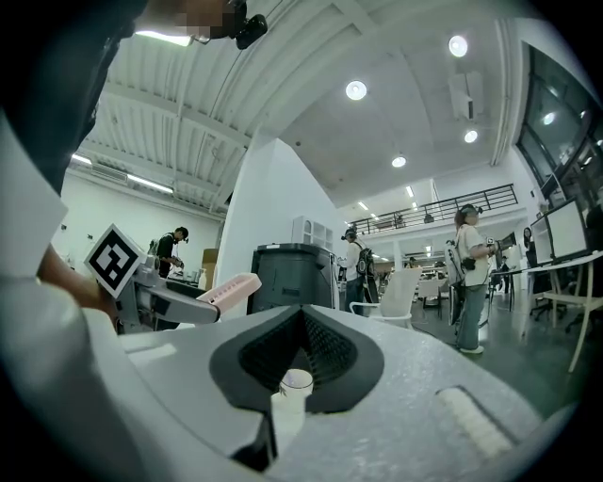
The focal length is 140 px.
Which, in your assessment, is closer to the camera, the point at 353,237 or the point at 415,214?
the point at 353,237

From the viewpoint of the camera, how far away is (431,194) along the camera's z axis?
429.1 cm

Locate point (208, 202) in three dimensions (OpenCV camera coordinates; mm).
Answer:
(-2582, -968, 3491)

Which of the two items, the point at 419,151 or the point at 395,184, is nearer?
the point at 419,151

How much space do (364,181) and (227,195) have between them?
557.6cm

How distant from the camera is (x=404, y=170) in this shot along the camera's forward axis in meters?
4.667

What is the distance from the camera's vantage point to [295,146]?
478.2 centimetres

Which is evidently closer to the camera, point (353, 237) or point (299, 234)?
point (353, 237)

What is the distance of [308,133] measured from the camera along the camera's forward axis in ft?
13.959

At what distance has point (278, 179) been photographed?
2.448 meters

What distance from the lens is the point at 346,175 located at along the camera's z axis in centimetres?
590.0

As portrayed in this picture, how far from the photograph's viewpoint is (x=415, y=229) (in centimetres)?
415.3

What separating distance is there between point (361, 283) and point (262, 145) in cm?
205.5

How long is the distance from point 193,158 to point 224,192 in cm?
89.5

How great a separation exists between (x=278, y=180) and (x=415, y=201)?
222.60 inches

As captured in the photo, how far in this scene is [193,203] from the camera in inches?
134.41

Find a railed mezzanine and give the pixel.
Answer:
(453, 203)

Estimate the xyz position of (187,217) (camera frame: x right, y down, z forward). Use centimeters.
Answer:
(-315.3, -54.3, 328.1)
